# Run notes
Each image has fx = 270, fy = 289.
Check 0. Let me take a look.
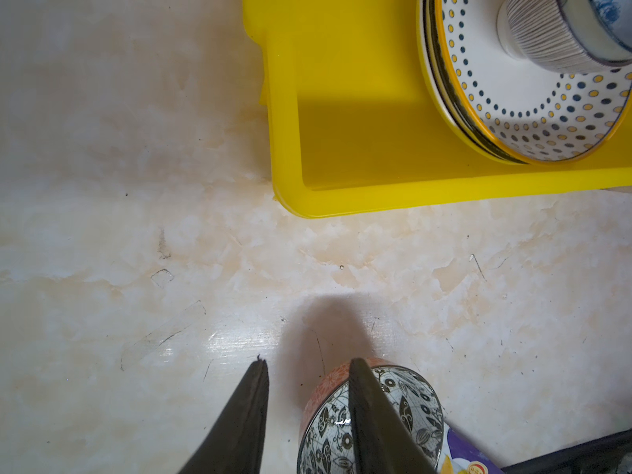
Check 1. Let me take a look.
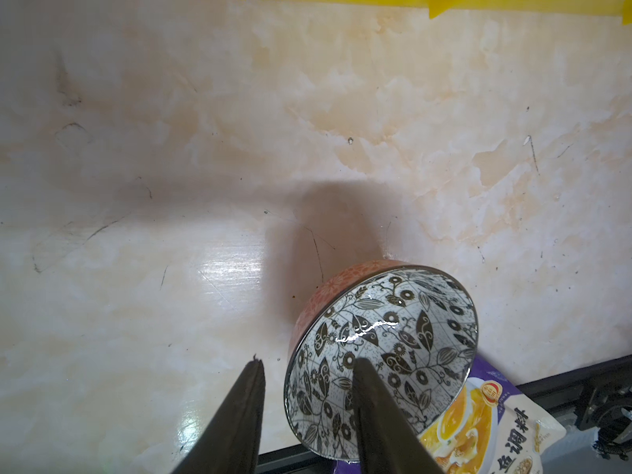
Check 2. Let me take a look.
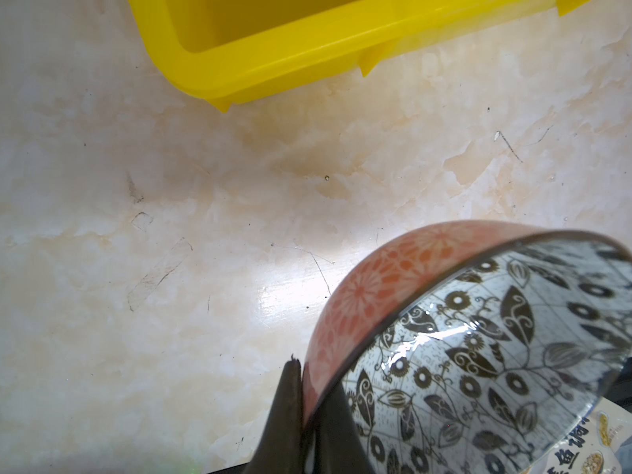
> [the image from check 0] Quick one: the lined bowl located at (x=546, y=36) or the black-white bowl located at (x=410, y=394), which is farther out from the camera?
the black-white bowl
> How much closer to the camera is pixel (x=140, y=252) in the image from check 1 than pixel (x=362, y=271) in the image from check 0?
99mm
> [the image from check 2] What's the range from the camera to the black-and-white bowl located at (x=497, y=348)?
123mm
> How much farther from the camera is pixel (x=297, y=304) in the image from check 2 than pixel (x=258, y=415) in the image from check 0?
144mm
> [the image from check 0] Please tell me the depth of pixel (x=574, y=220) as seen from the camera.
322mm
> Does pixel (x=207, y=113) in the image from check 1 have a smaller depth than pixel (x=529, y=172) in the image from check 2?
yes
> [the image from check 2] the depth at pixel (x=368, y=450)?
120mm
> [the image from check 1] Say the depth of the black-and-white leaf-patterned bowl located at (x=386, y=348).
195mm
